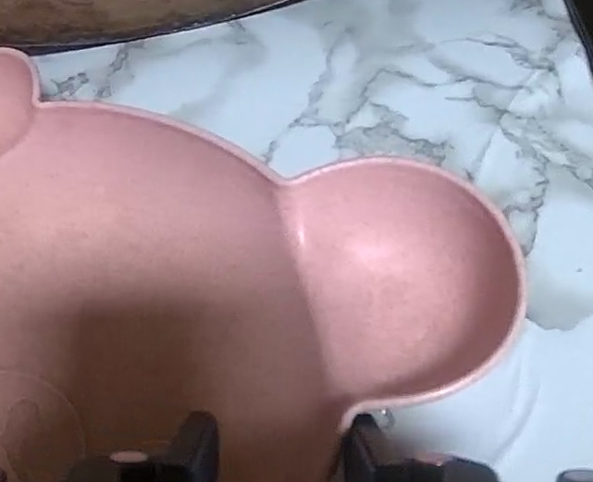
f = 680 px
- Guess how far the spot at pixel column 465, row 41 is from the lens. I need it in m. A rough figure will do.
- About 0.26 m.
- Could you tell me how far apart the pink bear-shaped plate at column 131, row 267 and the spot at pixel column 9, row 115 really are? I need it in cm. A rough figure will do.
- Straight line: 8 cm.
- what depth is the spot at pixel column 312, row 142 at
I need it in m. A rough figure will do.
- The depth is 0.24 m.
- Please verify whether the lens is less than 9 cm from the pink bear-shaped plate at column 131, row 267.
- no
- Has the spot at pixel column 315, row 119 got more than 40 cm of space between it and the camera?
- no
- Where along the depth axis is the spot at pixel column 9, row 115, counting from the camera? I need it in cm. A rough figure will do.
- I'd estimate 24 cm.
